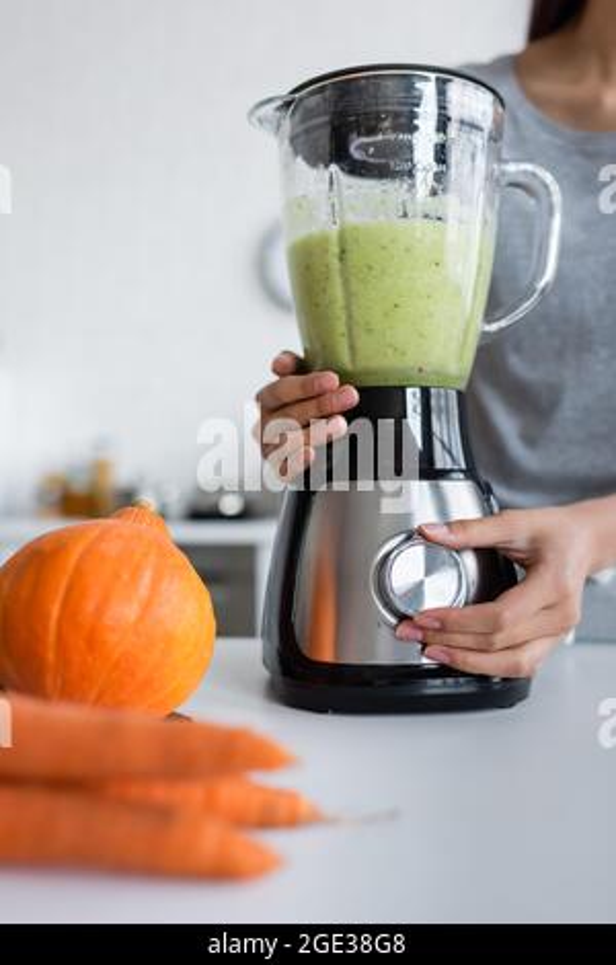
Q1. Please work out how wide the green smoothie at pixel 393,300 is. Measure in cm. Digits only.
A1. 12.0

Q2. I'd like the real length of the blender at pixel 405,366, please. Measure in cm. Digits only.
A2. 39.8

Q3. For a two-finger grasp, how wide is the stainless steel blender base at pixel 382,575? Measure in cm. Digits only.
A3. 17.1

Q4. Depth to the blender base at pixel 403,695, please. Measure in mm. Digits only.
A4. 952

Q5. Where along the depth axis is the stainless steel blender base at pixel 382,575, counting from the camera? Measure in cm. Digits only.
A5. 96.4

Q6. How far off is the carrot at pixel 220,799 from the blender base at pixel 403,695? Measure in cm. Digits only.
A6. 24.8

